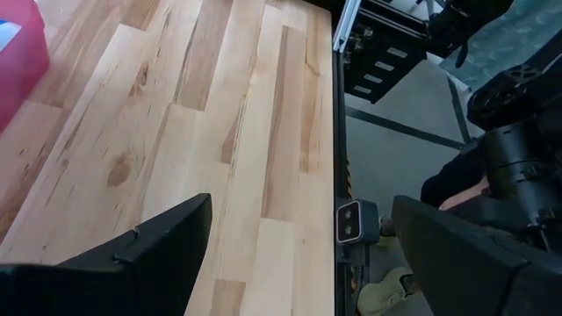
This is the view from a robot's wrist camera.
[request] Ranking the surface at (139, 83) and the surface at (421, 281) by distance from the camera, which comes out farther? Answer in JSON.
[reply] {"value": "surface at (139, 83)"}
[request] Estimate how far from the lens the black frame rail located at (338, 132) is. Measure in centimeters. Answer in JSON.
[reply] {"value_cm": 43.1}
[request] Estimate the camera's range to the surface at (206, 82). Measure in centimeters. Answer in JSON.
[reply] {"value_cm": 38.9}
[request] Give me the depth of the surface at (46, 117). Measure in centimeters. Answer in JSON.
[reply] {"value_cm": 29.7}
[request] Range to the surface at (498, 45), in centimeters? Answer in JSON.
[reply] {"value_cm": 197.3}
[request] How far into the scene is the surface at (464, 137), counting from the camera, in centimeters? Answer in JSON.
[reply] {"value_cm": 203.2}
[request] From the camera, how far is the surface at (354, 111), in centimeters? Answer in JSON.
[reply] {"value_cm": 174.5}
